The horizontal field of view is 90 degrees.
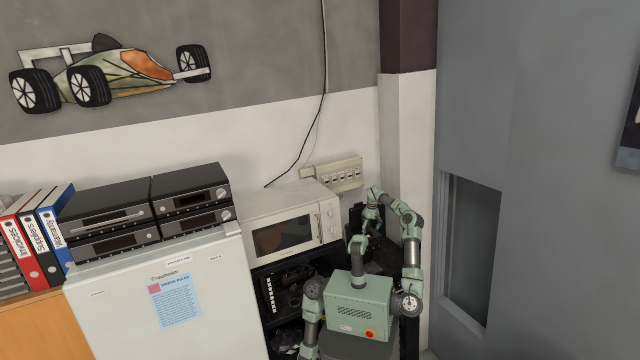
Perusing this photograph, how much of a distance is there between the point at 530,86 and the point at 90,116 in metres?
1.939

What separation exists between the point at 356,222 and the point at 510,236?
31.97 inches

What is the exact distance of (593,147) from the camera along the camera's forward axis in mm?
1242

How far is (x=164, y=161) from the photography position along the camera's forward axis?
1.617 m

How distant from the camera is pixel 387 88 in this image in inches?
74.96

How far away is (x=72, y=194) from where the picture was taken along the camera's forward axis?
134.3 centimetres

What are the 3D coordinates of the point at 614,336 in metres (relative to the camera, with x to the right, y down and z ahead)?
(1.216, 0.646, 1.335)

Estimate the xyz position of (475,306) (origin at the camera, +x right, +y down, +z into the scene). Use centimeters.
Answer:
(111.9, 91.1, 232.6)

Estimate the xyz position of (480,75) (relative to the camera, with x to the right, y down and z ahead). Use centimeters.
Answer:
(80.2, -52.2, 161.6)

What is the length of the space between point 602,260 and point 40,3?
2.455 m

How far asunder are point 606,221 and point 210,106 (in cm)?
179.2

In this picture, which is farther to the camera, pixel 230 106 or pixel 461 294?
pixel 461 294

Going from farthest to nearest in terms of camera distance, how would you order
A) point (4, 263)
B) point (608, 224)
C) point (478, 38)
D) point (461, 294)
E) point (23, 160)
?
point (461, 294), point (478, 38), point (23, 160), point (608, 224), point (4, 263)

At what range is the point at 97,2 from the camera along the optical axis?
4.369ft

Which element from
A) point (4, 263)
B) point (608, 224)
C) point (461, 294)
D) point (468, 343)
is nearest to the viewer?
point (4, 263)

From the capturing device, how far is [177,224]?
1.214 metres

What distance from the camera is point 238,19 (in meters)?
1.566

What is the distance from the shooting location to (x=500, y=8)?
144.3 cm

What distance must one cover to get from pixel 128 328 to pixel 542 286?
1.823m

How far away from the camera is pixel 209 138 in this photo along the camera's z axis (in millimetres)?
1673

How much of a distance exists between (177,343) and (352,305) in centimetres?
70.3

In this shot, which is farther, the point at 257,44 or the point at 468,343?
the point at 468,343

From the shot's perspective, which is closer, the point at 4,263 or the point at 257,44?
the point at 4,263
